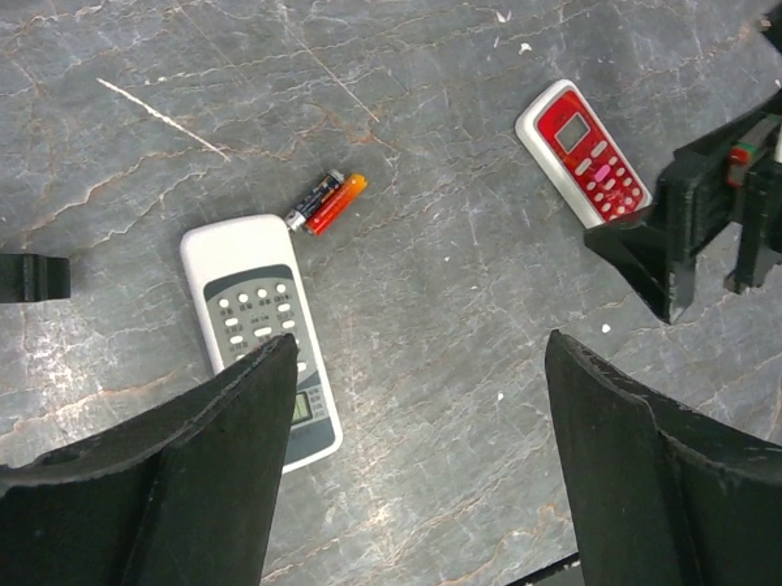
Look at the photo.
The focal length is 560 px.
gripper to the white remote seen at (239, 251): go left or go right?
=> left
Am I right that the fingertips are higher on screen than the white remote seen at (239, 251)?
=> no
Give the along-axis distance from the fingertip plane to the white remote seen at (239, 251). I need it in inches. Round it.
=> 4 inches
